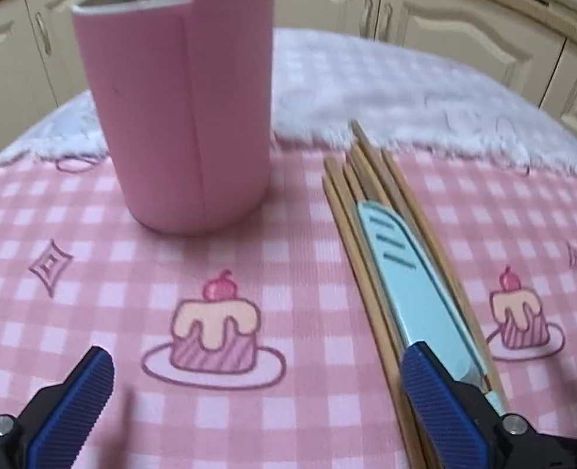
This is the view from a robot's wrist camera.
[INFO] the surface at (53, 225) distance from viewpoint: 0.167 meters
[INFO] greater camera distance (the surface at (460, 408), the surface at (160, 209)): the surface at (160, 209)
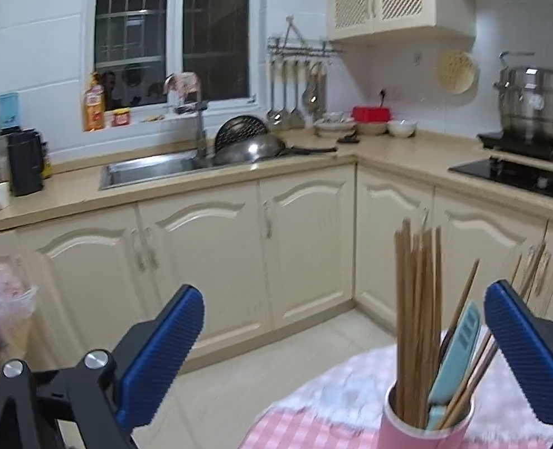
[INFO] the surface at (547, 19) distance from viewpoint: 0.865 meters
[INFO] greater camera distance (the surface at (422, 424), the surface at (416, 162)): the surface at (416, 162)
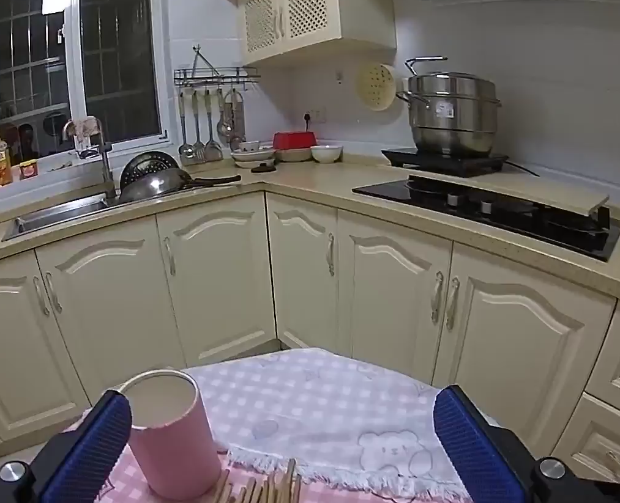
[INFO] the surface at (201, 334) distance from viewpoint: 1.425 meters
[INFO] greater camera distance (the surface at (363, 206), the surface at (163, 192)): the surface at (163, 192)
